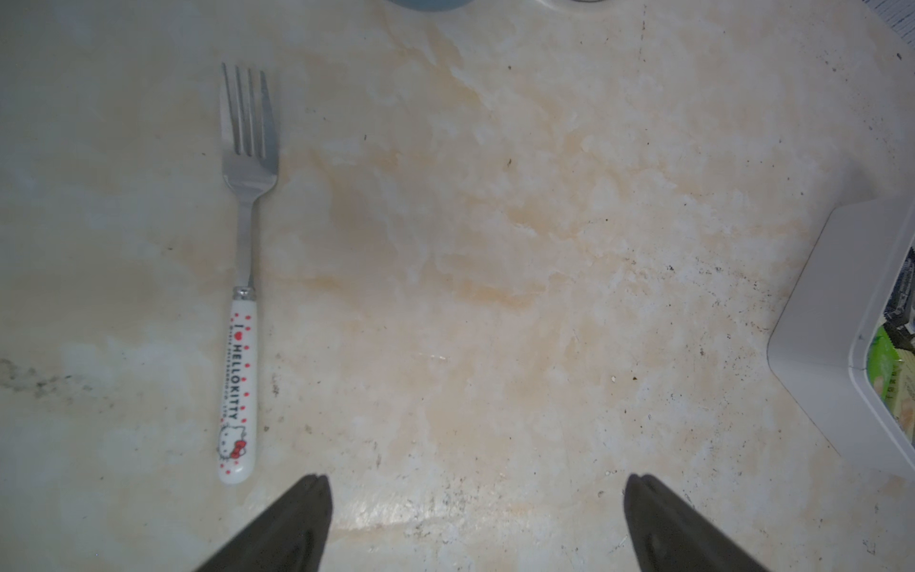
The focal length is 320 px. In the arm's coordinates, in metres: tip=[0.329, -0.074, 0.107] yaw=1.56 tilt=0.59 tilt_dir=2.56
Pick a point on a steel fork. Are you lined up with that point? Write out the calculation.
Steel fork: pixel (242, 297)
Going straight down, the gripper lands at: (404, 388)
Error right in the image ≈ -0.080 m
Error up in the image ≈ 0.049 m
Image right, in the arm's axes = (cos(yaw), sin(yaw)) = (cos(1.56), sin(1.56)) = (0.011, 1.000)
Image up, in the arm's axes = (-sin(yaw), cos(yaw)) = (-1.000, 0.011)
Move = error right × image right + error up × image up = -0.080 × (0.011, 1.000) + 0.049 × (-1.000, 0.011) = (-0.050, -0.079) m
New position = tip + move = (0.329, -0.074) + (-0.050, -0.079) = (0.279, -0.153) m
Distance to move = √((-0.050)² + (-0.079)²) = 0.093 m
Lined up (within 0.02 m)? 0.093 ≥ 0.02, so no
